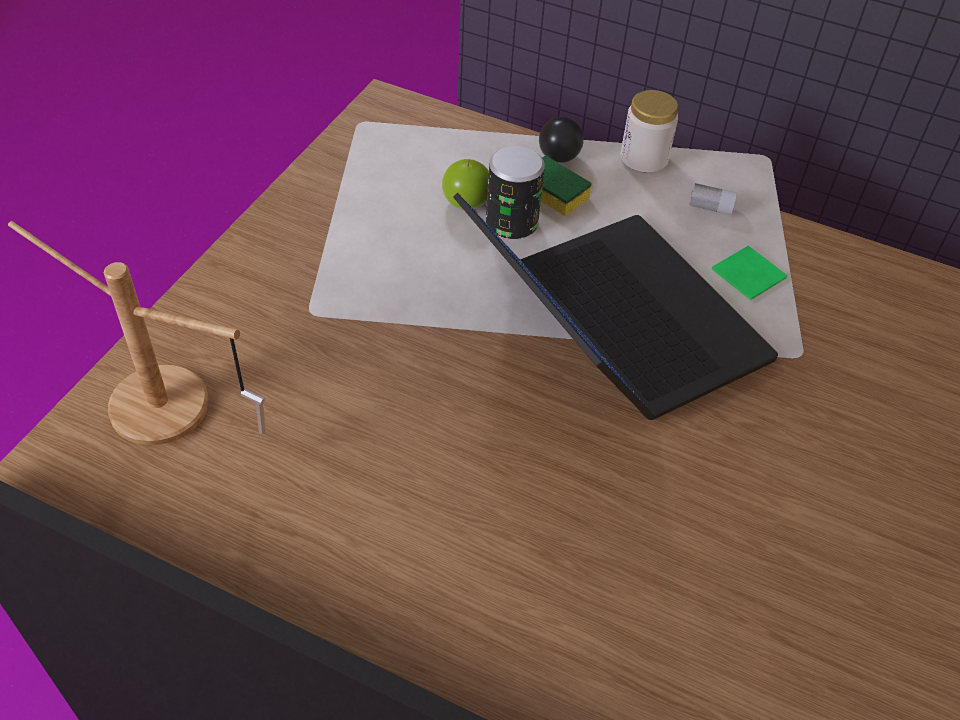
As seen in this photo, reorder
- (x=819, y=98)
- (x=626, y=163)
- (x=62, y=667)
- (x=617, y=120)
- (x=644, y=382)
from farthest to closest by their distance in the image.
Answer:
1. (x=617, y=120)
2. (x=819, y=98)
3. (x=626, y=163)
4. (x=62, y=667)
5. (x=644, y=382)

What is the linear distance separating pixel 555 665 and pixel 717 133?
45.14 inches

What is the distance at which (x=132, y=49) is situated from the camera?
2881mm

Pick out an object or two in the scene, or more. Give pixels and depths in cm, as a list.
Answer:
- laptop [640, 313]: 131.2 cm
- can [514, 192]: 134.2 cm

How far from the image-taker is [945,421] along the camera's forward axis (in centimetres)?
123.5

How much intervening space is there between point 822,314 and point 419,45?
1.930 m

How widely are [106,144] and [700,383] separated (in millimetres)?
1921

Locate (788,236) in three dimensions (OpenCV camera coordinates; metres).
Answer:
(0.438, -0.175, 1.441)

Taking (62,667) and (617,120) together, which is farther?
(617,120)

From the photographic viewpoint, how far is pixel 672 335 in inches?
50.77

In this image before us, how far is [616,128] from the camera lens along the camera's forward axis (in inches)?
75.84

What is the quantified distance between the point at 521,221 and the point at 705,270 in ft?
0.854

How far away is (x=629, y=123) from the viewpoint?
1.474 meters

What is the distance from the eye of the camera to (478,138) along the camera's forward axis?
1.556 m

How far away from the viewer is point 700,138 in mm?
1860

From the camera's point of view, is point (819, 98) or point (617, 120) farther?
point (617, 120)

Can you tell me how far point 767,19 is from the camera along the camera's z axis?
1.649 m

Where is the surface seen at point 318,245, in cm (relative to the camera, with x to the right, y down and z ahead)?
(-22.1, -15.6, 138.8)
